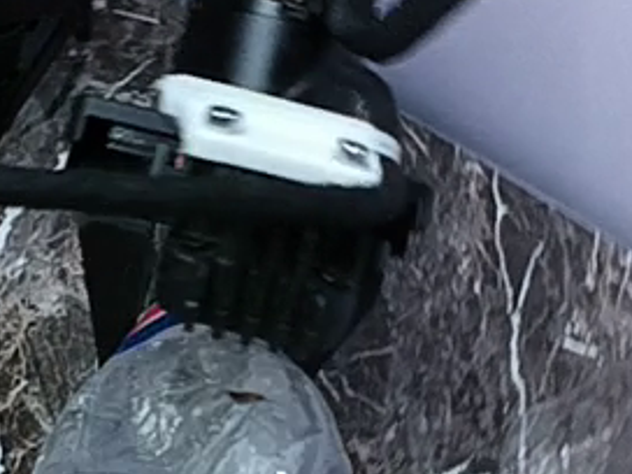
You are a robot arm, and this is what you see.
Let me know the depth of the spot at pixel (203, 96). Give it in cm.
The camera is 15 cm from the spot at pixel (203, 96).
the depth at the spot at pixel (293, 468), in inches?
About 5 in from the camera.
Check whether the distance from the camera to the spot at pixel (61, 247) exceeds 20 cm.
yep
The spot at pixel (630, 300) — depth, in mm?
Around 678 mm.
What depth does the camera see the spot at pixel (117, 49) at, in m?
Approximately 0.54 m.
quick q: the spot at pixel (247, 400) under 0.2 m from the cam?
yep
